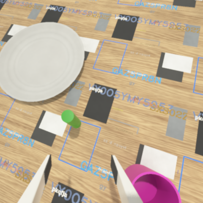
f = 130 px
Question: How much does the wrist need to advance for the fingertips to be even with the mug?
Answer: 6.9 cm.

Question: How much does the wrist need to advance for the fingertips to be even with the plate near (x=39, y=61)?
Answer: 27.5 cm.

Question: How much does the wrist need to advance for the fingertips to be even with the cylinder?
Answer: 8.6 cm.

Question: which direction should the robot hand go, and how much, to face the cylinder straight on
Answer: Left 1.9 cm / up 1.7 cm.

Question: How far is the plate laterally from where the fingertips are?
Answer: Left 12.4 cm.

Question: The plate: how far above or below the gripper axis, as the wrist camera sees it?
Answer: Up 11.9 cm.

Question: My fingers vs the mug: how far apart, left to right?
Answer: Right 13.9 cm.

